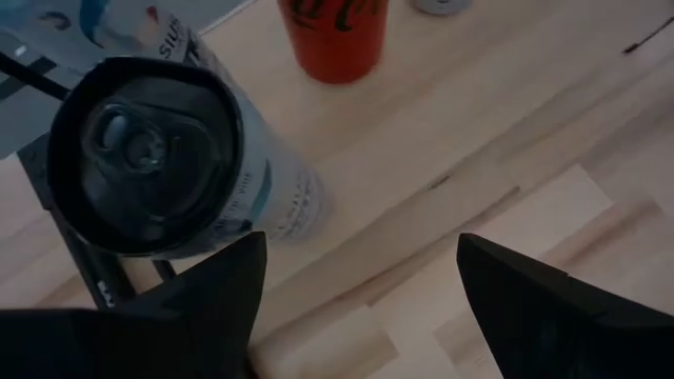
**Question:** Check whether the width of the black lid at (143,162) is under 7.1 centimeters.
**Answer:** Yes.

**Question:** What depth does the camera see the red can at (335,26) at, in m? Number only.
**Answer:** 0.178

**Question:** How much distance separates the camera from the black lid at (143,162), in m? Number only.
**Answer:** 0.086

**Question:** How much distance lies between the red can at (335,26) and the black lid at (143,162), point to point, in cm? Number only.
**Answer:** 13.0

